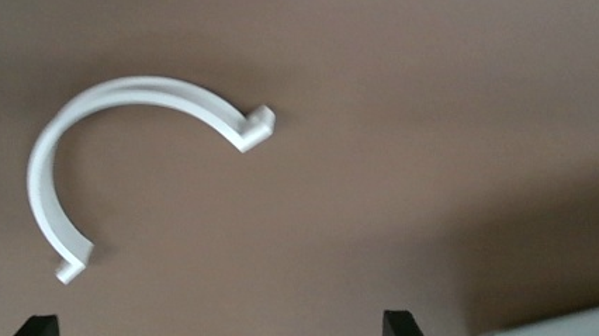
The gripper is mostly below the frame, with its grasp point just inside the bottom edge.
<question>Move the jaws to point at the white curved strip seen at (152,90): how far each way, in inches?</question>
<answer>2.2 inches to the left; 2.5 inches up</answer>
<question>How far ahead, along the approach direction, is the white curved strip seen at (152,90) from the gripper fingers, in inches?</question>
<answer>7.1 inches</answer>
